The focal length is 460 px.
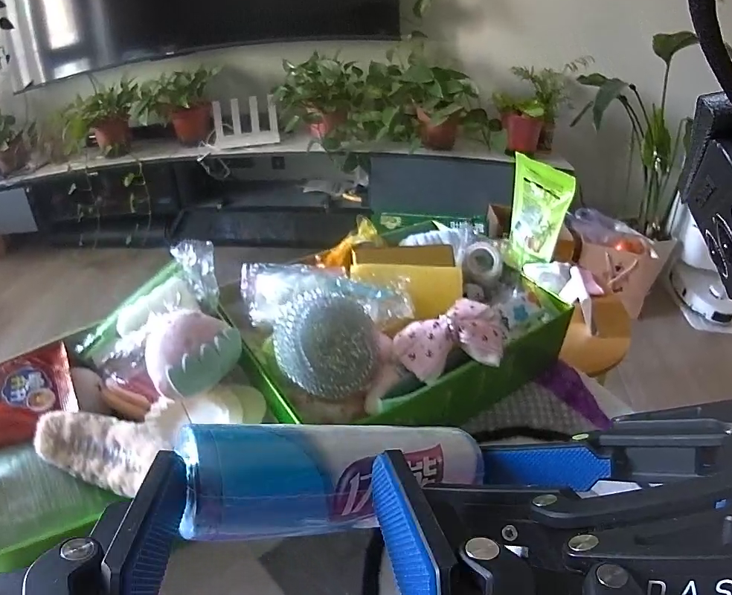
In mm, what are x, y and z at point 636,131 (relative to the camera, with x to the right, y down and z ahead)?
(948, -578, 1306)

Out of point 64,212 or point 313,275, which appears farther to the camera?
point 64,212

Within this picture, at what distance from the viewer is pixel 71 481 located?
0.225 metres

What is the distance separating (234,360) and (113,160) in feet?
4.927

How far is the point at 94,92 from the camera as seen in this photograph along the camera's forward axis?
144.4 centimetres

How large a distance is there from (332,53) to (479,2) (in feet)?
1.753

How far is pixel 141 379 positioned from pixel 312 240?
138.6 cm

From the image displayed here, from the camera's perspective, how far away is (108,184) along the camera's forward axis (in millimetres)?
1548

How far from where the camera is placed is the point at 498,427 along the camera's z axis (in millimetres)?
357

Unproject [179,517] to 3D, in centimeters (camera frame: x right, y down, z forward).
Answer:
(-4.5, 5.4, 9.7)

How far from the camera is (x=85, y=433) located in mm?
232

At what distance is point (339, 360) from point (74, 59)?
70.55 inches

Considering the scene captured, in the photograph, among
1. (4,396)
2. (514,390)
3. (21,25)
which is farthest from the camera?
(21,25)

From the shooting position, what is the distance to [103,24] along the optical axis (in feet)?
4.194

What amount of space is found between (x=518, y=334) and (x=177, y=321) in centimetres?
26.2

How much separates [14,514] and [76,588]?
0.225m

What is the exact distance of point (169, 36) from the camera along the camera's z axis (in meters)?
1.323

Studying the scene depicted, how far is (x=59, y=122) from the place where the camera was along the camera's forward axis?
4.838ft

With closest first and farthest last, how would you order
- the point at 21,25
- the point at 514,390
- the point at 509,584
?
the point at 509,584 → the point at 514,390 → the point at 21,25

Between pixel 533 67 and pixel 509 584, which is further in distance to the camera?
pixel 533 67

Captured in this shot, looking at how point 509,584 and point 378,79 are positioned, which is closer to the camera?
point 509,584

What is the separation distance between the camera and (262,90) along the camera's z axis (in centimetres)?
147.5

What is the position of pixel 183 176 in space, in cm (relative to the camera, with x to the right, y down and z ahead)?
(-67.2, -47.2, 159.9)
